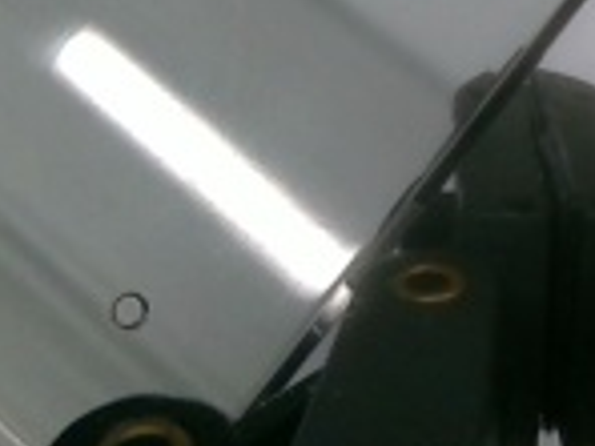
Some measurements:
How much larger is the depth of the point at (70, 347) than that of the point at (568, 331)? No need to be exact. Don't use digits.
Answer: Forty-six millimetres.
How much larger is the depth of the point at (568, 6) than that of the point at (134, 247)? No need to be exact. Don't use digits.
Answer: Twenty millimetres.
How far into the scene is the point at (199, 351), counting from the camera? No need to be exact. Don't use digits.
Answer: One hundred twenty-six millimetres.
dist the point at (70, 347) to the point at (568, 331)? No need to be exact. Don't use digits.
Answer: Seventy-two millimetres.
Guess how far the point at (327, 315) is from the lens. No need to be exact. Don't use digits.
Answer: One hundred twenty-eight millimetres.
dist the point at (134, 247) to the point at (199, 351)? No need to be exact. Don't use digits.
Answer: Eighteen millimetres.
